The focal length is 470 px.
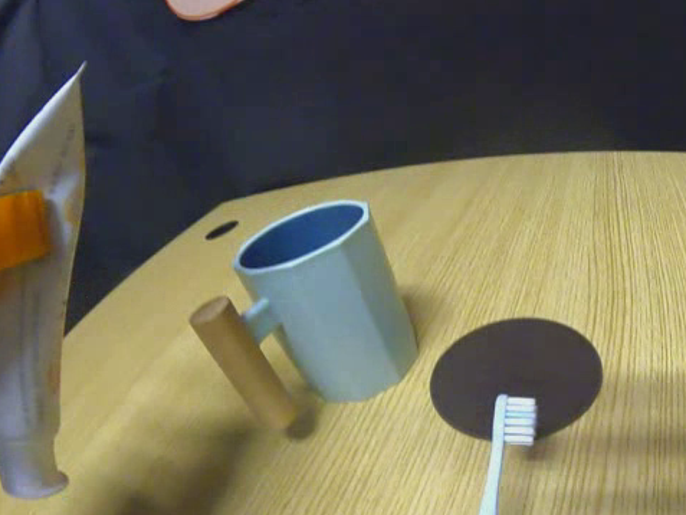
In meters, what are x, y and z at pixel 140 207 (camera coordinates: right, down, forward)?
(-0.416, -0.133, 0.872)

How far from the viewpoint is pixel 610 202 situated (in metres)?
0.364

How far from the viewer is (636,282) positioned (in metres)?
0.244

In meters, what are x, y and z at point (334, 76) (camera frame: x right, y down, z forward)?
(-0.030, -0.289, 0.609)

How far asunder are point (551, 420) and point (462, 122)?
1.600 ft

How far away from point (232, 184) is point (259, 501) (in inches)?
28.03

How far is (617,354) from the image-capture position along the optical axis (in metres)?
0.196

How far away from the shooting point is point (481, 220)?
1.317ft

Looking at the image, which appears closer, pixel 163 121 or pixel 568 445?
pixel 568 445

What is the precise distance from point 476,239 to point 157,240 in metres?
0.731

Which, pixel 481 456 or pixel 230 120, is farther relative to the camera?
pixel 230 120

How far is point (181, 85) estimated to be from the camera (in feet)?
2.411

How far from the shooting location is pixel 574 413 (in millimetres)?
172

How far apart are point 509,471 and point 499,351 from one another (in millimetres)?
82

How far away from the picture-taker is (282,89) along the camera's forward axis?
65.9cm

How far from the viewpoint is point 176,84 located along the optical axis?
2.416 ft

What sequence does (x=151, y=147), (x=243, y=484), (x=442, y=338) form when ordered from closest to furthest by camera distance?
(x=243, y=484), (x=442, y=338), (x=151, y=147)

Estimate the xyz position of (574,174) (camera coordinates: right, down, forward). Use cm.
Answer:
(24.0, -11.3, 45.2)

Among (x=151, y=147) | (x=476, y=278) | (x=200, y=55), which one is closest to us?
(x=476, y=278)

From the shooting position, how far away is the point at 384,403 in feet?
0.745

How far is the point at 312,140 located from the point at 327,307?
21.33 inches

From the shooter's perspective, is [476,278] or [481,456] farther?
[476,278]

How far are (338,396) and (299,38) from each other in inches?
22.34
